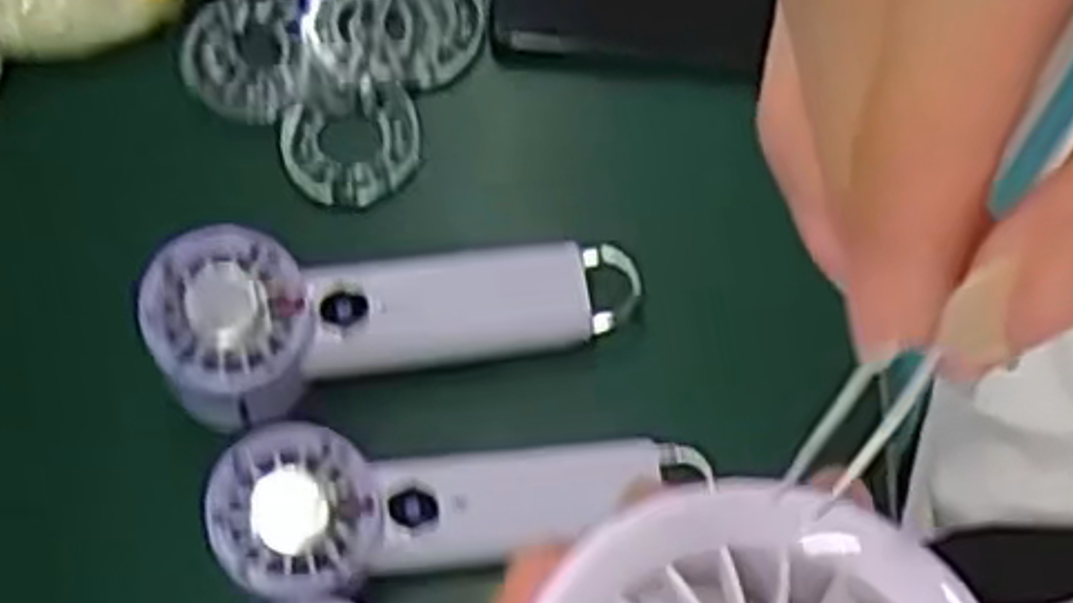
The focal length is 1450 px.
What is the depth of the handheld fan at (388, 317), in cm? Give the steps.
Opposite edges: (158, 371), (626, 253)
Physical size ≈ 19.6 cm
Apparent size = √((626 - 158)² + (371 - 253)²) = 483 px
Distance = focal length · physical size / apparent size = 1450 · 19.6 / 483 = 58.8 cm
